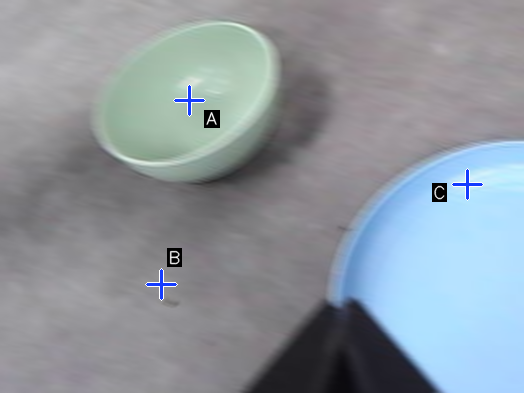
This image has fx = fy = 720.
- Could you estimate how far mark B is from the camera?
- 499 mm
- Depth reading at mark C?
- 450 mm
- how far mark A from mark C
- 255 mm
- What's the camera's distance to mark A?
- 602 mm
